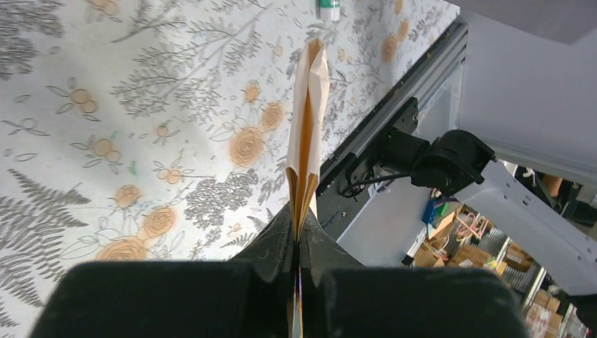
Give the depth of the spot at (167,16) relative to the camera.
a) 0.216 m
b) 0.350 m
Answer: a
How far is the spot at (53,263) from me, looking through this camera?
a) 0.219 m
b) 0.134 m
Answer: a
How far away from the viewer does the spot at (128,305) sit?
Answer: 0.031 m
Is distance camera to the spot at (19,195) smaller than 0.4 m?
a) No
b) Yes
Answer: b
